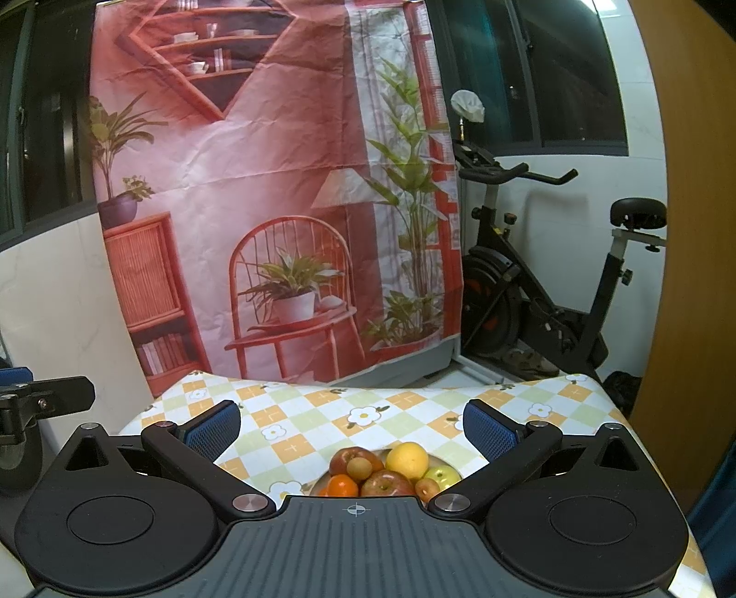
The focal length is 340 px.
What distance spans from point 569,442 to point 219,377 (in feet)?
2.547

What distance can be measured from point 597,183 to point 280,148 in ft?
3.829

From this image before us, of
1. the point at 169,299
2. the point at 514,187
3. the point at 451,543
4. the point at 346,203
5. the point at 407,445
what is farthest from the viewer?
the point at 514,187

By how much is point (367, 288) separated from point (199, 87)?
0.859 m

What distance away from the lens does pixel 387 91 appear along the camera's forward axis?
3.287ft

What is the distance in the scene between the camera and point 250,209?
92.1 cm

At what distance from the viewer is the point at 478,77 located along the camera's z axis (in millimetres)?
1467

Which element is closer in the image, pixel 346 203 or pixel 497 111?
pixel 346 203

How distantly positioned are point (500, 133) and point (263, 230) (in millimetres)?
1358

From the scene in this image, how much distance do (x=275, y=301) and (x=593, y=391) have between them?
0.878m

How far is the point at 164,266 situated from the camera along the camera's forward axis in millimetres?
841

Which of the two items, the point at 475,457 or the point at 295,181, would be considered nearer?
the point at 475,457

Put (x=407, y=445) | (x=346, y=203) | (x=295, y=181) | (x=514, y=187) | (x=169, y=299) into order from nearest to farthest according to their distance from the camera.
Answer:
(x=407, y=445) < (x=169, y=299) < (x=295, y=181) < (x=346, y=203) < (x=514, y=187)

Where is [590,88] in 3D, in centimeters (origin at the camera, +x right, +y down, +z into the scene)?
(97.8, -96.0, 90.2)

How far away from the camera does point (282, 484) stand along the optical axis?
1.408 feet

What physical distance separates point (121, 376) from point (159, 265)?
23.05 inches

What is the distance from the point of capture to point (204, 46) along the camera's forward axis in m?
0.691

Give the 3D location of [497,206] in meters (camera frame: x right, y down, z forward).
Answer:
(0.662, -0.527, 1.410)

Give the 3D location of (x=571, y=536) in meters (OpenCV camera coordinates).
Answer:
(0.037, 0.036, 0.041)

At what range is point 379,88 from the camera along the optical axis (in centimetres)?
98.7

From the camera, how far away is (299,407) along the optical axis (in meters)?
0.607

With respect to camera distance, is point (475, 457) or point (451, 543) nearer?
point (451, 543)

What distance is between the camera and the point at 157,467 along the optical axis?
7.4 centimetres
